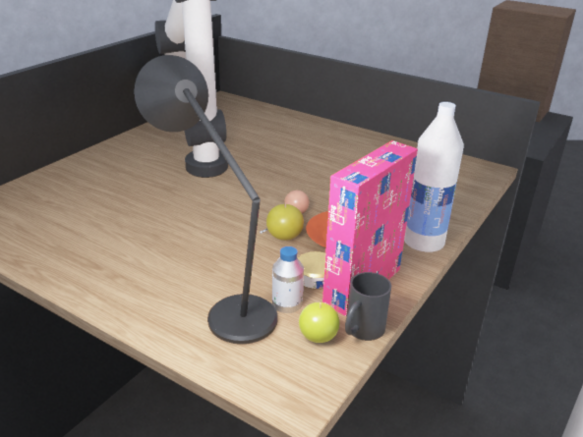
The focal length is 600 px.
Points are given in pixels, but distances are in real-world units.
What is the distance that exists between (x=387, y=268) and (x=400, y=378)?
1175 mm

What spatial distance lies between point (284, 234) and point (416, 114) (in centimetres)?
68.0

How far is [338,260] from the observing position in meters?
1.04

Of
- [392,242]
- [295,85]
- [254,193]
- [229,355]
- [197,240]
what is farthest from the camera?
[295,85]

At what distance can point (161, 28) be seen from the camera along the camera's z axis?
5.129 feet

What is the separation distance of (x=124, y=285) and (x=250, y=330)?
287mm

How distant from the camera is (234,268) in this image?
1.20m

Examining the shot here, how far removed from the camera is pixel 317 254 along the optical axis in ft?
3.90

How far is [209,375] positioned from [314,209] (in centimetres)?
56.1

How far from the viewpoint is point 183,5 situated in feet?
4.46

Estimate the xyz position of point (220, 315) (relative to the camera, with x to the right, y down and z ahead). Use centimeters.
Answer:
(-12.5, 17.1, 105.0)

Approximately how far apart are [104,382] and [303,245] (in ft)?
3.71

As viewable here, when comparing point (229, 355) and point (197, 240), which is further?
point (197, 240)

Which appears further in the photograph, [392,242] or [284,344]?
[392,242]

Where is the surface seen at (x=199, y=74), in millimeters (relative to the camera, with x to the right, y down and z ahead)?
(-175, -273, 1130)

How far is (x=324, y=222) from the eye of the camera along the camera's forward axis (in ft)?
4.40

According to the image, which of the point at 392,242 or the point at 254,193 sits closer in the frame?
the point at 254,193

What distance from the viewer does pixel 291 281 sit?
1.05 metres

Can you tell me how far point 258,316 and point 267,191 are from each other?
492 mm

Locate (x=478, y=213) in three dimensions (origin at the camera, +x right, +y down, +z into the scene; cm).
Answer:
(44.1, -1.2, 141.2)

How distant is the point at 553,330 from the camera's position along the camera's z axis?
8.040ft

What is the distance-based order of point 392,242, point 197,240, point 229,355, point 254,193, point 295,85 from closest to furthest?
point 254,193
point 229,355
point 392,242
point 197,240
point 295,85

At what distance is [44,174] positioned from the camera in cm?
152.5
